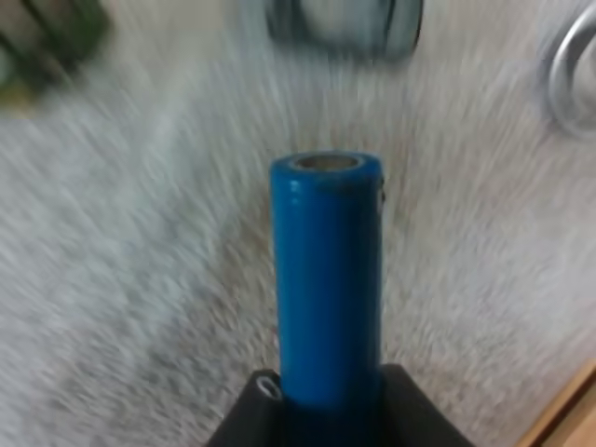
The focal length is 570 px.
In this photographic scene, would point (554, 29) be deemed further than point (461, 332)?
No

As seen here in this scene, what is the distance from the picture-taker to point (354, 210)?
7.3cm

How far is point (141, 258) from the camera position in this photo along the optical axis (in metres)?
0.183

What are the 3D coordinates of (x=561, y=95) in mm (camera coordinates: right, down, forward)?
(69, -38, 157)

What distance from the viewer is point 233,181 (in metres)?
0.174

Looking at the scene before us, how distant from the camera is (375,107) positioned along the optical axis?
0.539 feet

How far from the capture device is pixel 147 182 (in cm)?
17.7

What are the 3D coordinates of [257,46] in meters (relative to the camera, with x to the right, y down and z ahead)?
(-0.015, -0.054, 0.163)

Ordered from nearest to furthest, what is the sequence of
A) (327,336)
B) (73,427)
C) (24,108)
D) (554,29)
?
(327,336)
(554,29)
(24,108)
(73,427)

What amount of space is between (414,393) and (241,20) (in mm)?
120

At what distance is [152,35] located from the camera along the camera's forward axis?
0.542 feet

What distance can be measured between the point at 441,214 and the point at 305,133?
0.047 metres

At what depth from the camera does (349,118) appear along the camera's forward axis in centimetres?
16.6

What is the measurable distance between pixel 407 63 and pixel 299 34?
0.031m

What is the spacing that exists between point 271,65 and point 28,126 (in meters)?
0.078

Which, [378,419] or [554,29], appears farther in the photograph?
[554,29]

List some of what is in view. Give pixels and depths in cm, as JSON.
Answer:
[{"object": "blue cylinder", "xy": [326, 278], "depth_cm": 7.6}]

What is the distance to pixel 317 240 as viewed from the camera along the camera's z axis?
0.075m
